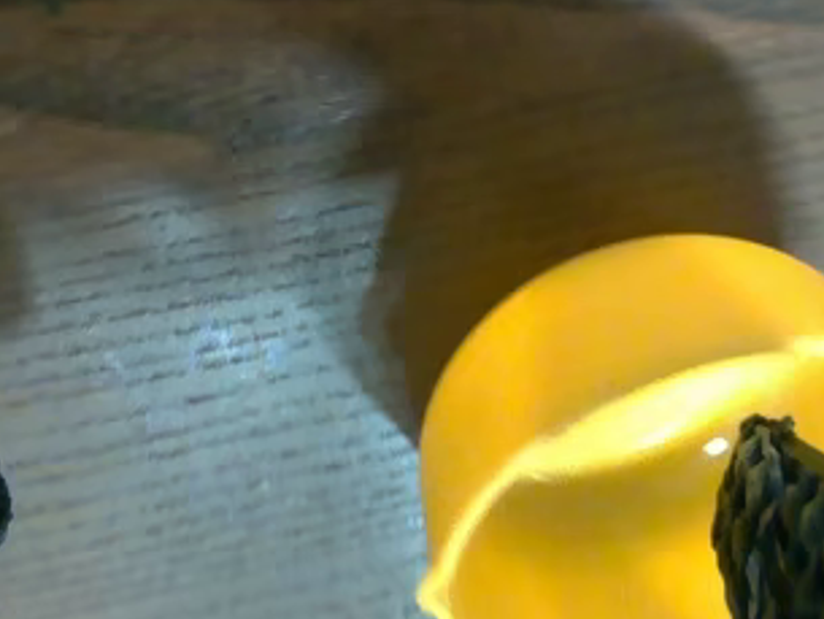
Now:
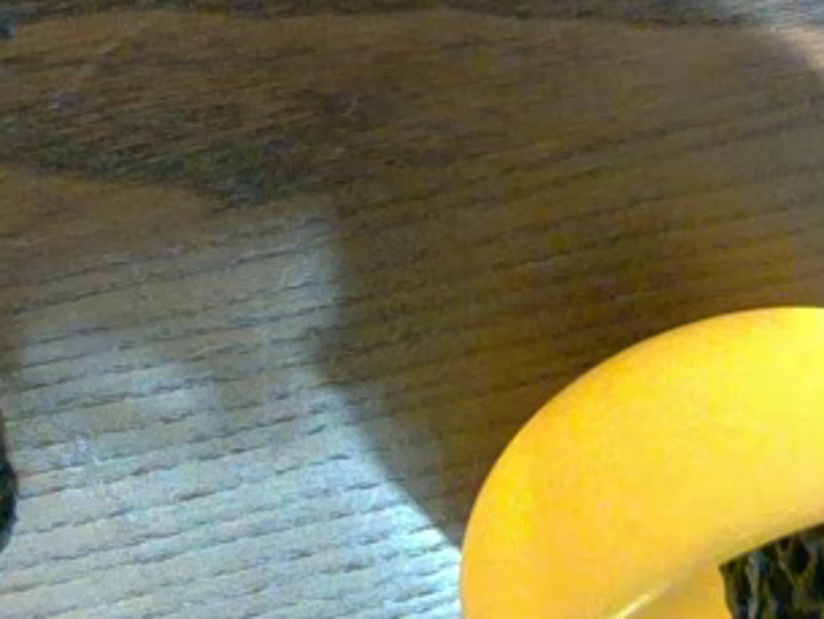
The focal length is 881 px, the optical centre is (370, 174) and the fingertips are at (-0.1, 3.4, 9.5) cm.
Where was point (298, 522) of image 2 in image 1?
[287, 426]
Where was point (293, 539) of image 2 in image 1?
[283, 440]
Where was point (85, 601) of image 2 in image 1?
[107, 492]
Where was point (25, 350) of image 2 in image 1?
[64, 270]
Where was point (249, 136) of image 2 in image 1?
[248, 94]
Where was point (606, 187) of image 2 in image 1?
[540, 139]
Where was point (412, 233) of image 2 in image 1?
[380, 176]
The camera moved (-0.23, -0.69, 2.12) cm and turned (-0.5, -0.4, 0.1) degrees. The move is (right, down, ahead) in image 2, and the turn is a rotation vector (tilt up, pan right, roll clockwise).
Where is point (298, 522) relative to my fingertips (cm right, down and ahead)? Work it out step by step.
In image 1: (287, 426)
Lens distortion: small
Corrected for the turn = (287, 426) rotated by (0.5, 0.4, -0.1) degrees = (294, 418)
Shift in y = 418 - 522 = -104 px
Pixels from centre = 418 - 174 = 244 px
Depth = (focal length · move down - pixels from centre · move ahead) / shift = (881 · (-0.69) - 244 · 2.12) / (-104) = (-607.89 - 517.28) / (-104) = -1125.17 / (-104) = 10.8 cm
Right of the camera = (x - centre x) · depth / focal length = (298 - 370) · 10.8 / 881 = -0.9 cm
Down from the camera = (y - centre y) · depth / focal length = (522 - 174) · 10.8 / 881 = 4.3 cm
From the fingertips = (right, down, depth) - fingertips = (-0.9, 4.3, 10.8) - (-0.1, 3.4, 9.5) = (-0.8, 0.9, 1.3) cm
Between the fingers? maybe
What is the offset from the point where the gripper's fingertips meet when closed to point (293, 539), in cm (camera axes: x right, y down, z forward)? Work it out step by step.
In image 1: (283, 440)
Lens distortion: small
Corrected for the turn = (283, 440) rotated by (0.5, 0.4, -0.1) degrees = (290, 432)
Shift in y = 432 - 539 = -107 px
Pixels from centre = 432 - 174 = 258 px
Depth = (focal length · move down - pixels from centre · move ahead) / shift = (881 · (-0.69) - 258 · 2.12) / (-107) = (-607.89 - 546.96) / (-107) = -1154.85 / (-107) = 10.8 cm
Right of the camera = (x - centre x) · depth / focal length = (293 - 370) · 10.8 / 881 = -0.9 cm
Down from the camera = (y - centre y) · depth / focal length = (539 - 174) · 10.8 / 881 = 4.5 cm
From the fingertips = (right, down, depth) - fingertips = (-0.9, 4.5, 10.8) - (-0.1, 3.4, 9.5) = (-0.8, 1.1, 1.3) cm
Between the fingers? maybe
